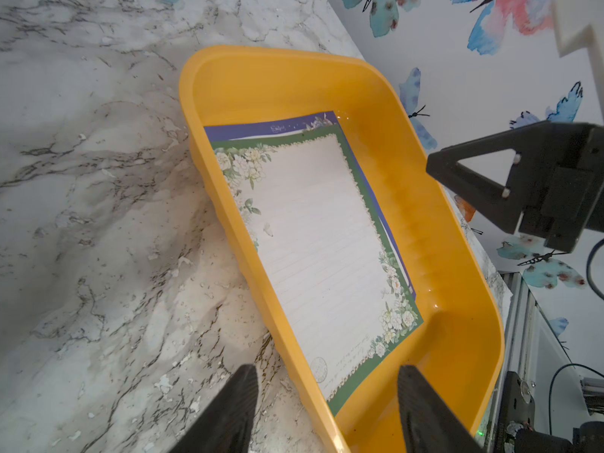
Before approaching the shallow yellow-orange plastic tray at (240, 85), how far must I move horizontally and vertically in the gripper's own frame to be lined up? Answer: 2.7 inches left; 3.7 inches up.
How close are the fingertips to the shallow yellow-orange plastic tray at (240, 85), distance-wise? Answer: 8.3 inches.
